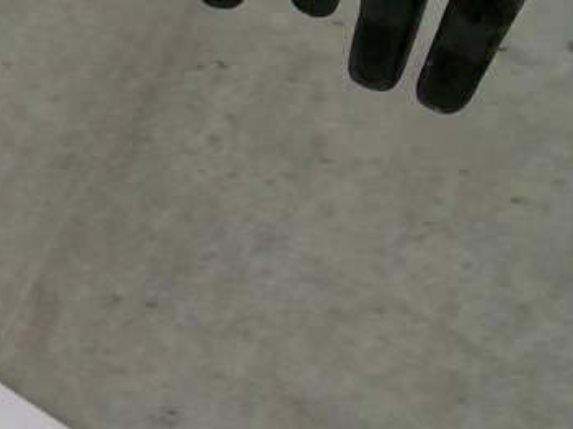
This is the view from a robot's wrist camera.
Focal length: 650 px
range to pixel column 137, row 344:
67.5 centimeters
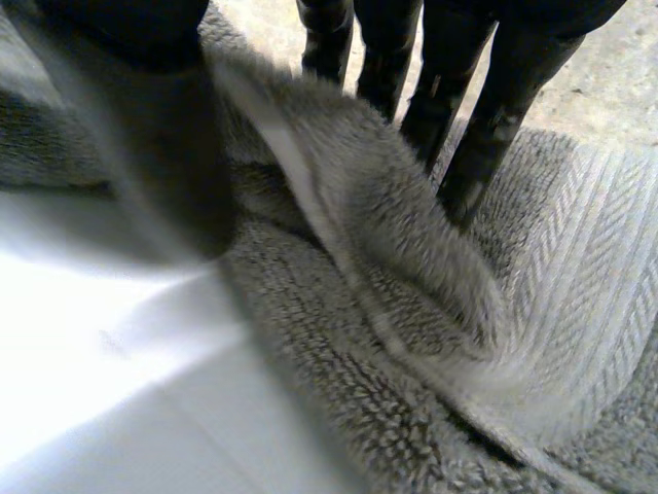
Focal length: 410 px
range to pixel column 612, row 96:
47.2 centimeters
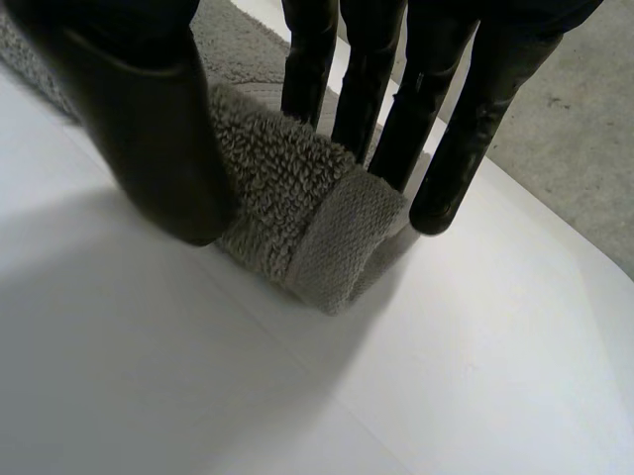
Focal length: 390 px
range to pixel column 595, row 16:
46.5 centimeters
